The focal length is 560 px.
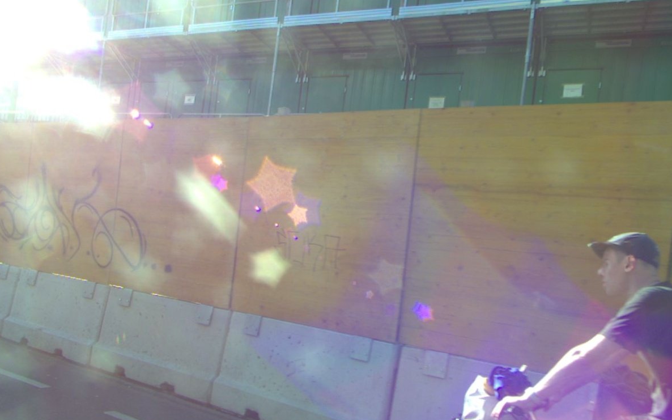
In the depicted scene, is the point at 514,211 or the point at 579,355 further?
the point at 514,211

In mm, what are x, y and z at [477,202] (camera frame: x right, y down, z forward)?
(1179, -56, 4686)

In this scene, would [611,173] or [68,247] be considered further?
[68,247]

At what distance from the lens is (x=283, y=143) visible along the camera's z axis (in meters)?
5.78

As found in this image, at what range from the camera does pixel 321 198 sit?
548 centimetres

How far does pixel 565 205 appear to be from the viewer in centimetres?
436

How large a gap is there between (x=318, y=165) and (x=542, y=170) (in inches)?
82.4

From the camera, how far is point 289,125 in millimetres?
5816

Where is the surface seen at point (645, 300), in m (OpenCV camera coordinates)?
(1.31, 0.37, 2.34)

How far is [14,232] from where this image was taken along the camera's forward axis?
813 centimetres

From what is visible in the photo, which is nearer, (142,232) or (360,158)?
(360,158)

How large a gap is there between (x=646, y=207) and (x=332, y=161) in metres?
2.70

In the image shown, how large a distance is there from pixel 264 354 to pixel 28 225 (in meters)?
4.51

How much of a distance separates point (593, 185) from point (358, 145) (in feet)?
6.71

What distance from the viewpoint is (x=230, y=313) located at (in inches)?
233

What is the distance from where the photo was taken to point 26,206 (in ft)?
26.5

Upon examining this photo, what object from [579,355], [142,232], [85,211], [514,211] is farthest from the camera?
[85,211]

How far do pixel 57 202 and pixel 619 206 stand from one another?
272 inches

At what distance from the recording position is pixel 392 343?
4883 millimetres

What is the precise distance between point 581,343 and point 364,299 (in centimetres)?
186

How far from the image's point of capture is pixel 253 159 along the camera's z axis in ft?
19.7

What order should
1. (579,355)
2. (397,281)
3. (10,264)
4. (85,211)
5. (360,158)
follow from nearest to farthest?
1. (579,355)
2. (397,281)
3. (360,158)
4. (85,211)
5. (10,264)

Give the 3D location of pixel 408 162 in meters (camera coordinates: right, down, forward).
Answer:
(0.64, -0.39, 5.01)
